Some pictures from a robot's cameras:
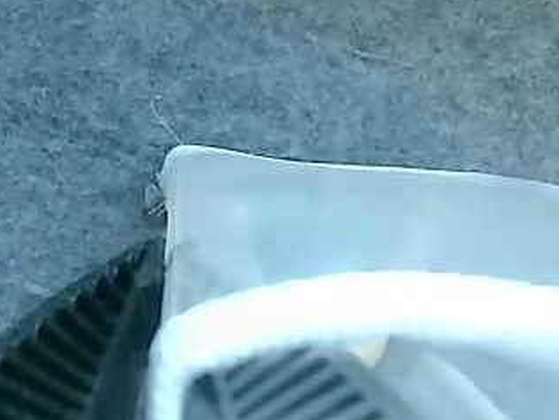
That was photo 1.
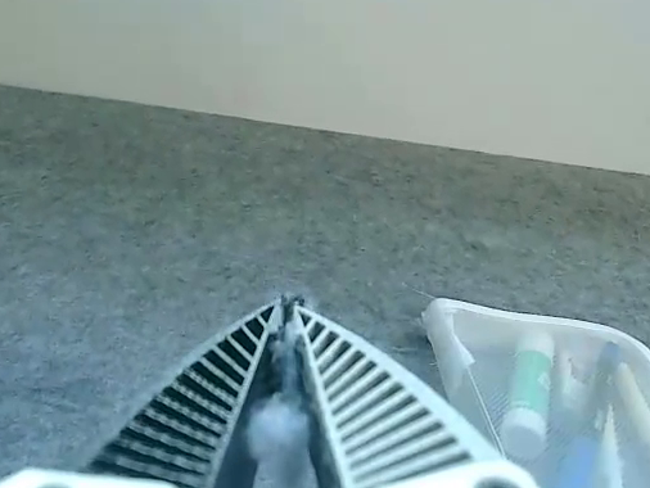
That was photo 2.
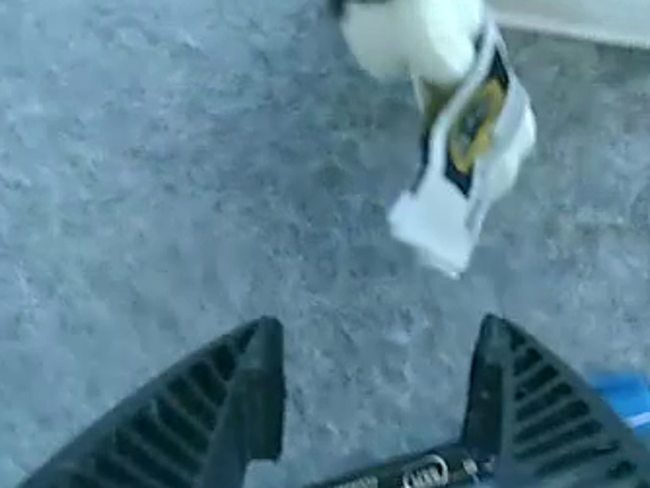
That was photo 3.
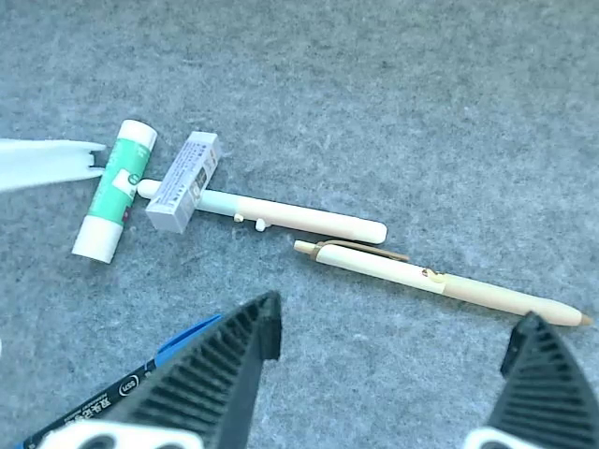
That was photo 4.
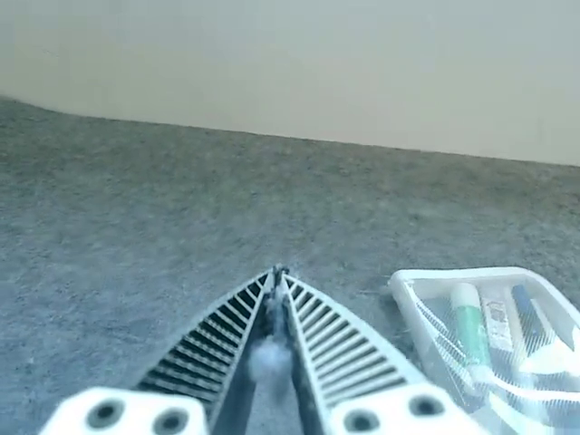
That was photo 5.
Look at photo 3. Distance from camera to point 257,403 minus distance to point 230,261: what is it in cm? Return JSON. {"value_cm": -12.3}
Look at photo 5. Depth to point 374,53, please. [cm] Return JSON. {"value_cm": 49.3}
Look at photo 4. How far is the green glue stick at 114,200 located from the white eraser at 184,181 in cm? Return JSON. {"value_cm": 4.6}
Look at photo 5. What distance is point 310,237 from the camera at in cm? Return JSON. {"value_cm": 41.9}
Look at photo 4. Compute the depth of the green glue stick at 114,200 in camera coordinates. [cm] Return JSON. {"value_cm": 22.6}
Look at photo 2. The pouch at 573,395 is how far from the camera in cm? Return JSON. {"value_cm": 35.4}
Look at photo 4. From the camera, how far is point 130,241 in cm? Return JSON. {"value_cm": 23.4}
